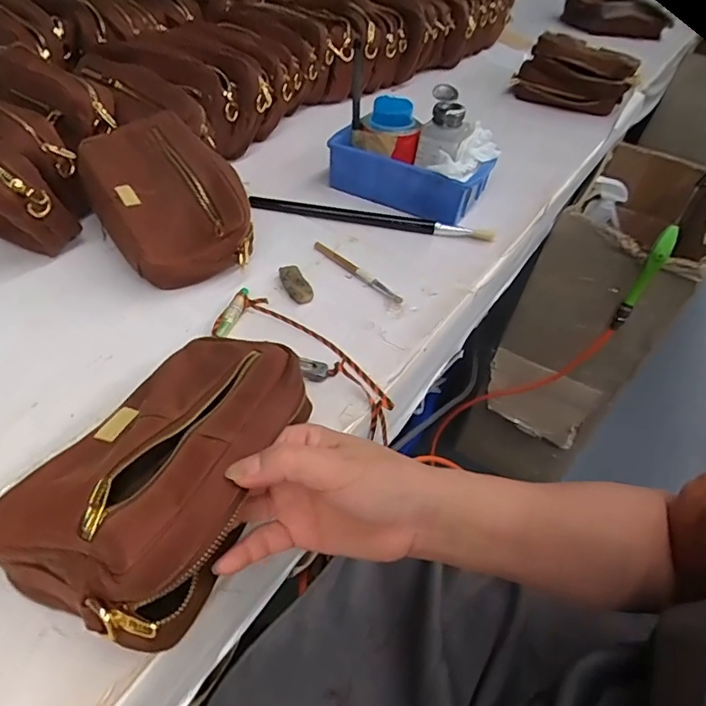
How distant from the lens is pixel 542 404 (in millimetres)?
1079

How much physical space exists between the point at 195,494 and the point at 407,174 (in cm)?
51.9

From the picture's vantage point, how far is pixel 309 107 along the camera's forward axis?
0.950 m

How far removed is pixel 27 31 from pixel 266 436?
75.1 cm

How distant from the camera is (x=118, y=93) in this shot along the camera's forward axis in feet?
2.106

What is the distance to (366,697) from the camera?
1.435 ft

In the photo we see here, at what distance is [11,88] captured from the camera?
2.007 ft

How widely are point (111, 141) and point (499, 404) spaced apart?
85.9 centimetres

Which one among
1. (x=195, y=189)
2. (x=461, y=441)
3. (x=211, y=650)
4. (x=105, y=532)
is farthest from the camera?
(x=461, y=441)

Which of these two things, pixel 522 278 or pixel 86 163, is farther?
pixel 522 278

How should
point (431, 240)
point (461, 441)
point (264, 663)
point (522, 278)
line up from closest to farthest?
point (264, 663)
point (431, 240)
point (522, 278)
point (461, 441)

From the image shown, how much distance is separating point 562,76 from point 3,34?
96.9 centimetres

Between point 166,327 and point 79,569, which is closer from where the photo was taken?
point 79,569

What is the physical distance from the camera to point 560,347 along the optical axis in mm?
1024

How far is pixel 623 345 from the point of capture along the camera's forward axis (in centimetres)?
92.5

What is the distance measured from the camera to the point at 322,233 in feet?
2.032

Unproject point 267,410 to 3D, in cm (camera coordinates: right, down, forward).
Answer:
(-5.0, 3.4, 30.4)

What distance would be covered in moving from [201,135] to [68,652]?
57.2cm

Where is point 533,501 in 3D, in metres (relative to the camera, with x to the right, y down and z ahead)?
(0.113, 0.093, 0.327)

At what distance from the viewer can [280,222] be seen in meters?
0.630

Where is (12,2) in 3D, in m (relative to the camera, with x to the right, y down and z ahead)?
(-0.500, -0.515, 0.767)

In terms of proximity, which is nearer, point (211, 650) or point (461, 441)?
point (211, 650)

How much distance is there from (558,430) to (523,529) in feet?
2.851
